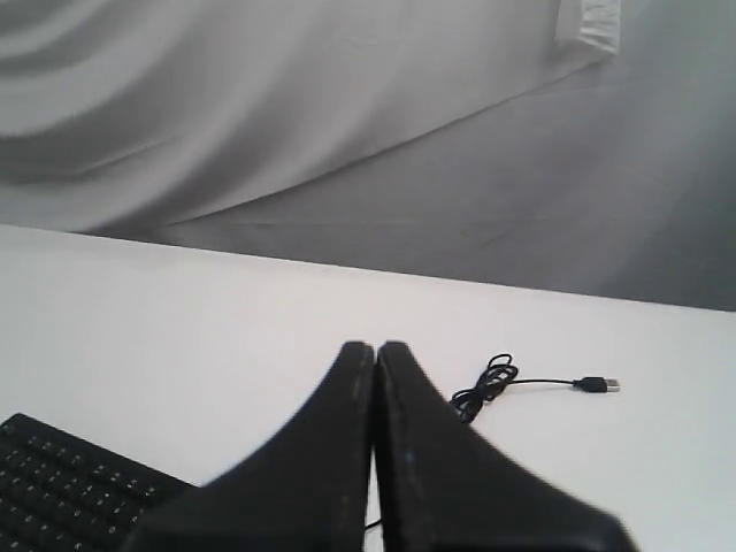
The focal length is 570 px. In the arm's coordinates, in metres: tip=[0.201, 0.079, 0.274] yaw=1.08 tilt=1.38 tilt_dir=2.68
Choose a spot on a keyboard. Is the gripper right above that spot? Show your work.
Keyboard: at (70, 488)
Spot straight below the gripper: below the picture
Gap right in the picture ≈ -0.257 m
Gap up in the picture ≈ 0.204 m
Picture right, in the arm's axes = (cos(yaw), sin(yaw)) = (cos(1.08), sin(1.08)) = (0.471, 0.882)
Picture up, in the arm's axes = (-sin(yaw), cos(yaw)) = (-0.882, 0.471)
Move = gap right × picture right + gap up × picture up = -0.257 × (0.471, 0.882) + 0.204 × (-0.882, 0.471) = (-0.301, -0.131) m
Target = tip + move = (0.201, 0.079) + (-0.301, -0.131) = (-0.100, -0.052) m
Distance to move = √((-0.301)² + (-0.131)²) = 0.328 m
Lined up (within 0.02 m)? 0.328 ≥ 0.02, so no
